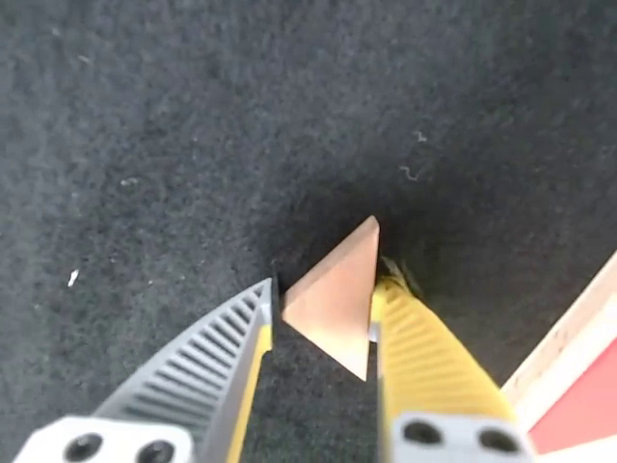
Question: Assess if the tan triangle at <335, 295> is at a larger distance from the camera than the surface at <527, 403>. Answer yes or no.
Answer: No.

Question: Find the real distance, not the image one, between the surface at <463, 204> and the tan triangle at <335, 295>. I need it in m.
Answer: The tan triangle at <335, 295> lies at a distance from the surface at <463, 204> of about 0.038 m.

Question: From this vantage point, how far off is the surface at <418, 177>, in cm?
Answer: From where the picture was taken, the surface at <418, 177> is about 10.3 cm away.

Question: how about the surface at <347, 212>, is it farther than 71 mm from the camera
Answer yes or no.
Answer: Yes.

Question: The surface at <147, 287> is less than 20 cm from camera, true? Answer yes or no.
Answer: Yes.

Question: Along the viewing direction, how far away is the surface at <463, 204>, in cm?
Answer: Along the camera's viewing axis, the surface at <463, 204> is 10.6 cm out.

